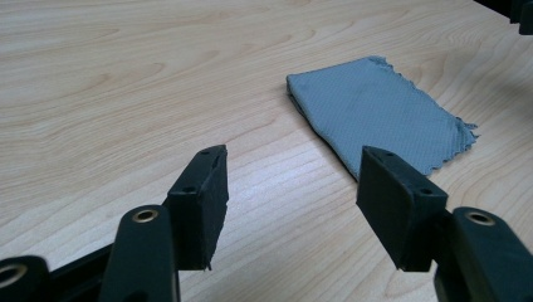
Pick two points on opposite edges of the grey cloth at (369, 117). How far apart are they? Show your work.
Actual size ≈ 12.2 cm
Edge pixels: (308, 72), (437, 167)
Apparent size = √((437 - 308)² + (167 - 72)²) = 160 px
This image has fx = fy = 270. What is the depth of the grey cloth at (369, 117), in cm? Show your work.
Distance from the camera = focal length × actual size / apparent size = 270 × 12.2 / 160 = 20.6 cm
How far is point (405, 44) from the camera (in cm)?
31.0
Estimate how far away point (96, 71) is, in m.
0.21
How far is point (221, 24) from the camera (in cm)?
27.6
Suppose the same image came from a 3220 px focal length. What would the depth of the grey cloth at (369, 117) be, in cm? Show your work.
Distance from the camera = focal length × actual size / apparent size = 3220 × 12.2 / 160 = 245.5 cm
